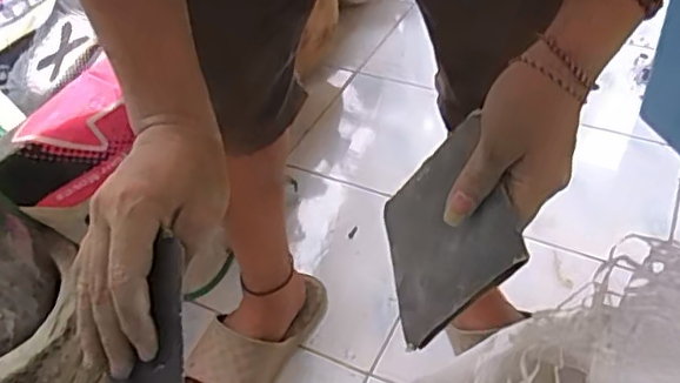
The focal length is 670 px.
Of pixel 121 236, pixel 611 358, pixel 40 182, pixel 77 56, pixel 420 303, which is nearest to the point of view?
pixel 611 358

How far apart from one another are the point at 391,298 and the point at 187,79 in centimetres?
54.9

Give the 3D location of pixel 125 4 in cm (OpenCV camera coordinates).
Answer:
(-12.3, -10.8, 38.3)

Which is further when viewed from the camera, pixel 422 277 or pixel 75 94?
pixel 75 94

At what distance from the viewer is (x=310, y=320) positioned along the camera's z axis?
865 millimetres

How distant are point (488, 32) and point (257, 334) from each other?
0.433 metres

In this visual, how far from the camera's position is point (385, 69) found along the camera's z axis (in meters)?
1.330

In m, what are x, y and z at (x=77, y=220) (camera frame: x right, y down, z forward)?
(-0.318, 0.035, 0.804)

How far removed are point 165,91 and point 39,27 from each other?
2.419 feet

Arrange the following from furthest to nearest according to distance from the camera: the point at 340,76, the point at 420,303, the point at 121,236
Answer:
the point at 340,76, the point at 420,303, the point at 121,236

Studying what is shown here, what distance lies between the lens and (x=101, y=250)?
358 mm

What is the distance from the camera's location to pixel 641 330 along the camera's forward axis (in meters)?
0.272

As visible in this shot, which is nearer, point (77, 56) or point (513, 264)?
point (513, 264)

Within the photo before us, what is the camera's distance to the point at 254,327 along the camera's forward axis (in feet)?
2.592

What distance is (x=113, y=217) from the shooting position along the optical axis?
0.354 m

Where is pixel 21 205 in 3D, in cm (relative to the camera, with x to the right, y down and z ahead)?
(-36.1, 1.5, 75.5)

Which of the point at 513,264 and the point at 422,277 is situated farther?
the point at 422,277

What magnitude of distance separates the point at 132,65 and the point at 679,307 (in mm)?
311

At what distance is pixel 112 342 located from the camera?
0.359 m

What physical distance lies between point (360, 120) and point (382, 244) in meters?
0.414

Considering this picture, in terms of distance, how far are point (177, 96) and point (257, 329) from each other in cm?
44.6

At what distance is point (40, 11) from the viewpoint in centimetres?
104.4

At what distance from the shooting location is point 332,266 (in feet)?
3.193
